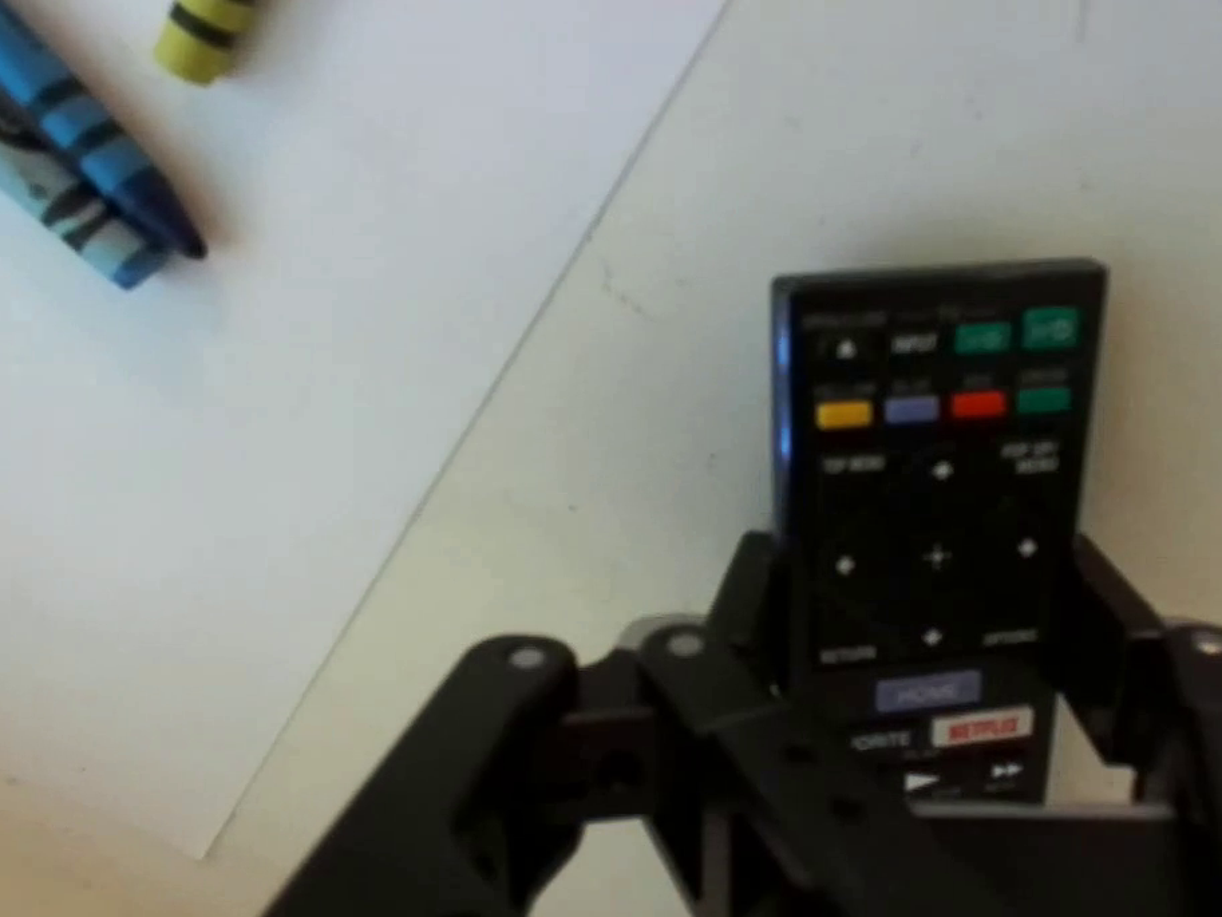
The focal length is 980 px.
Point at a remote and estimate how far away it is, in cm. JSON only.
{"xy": [934, 376], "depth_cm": 13.5}
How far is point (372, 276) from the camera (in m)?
0.147
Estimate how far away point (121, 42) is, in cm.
13.4
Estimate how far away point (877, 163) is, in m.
0.140
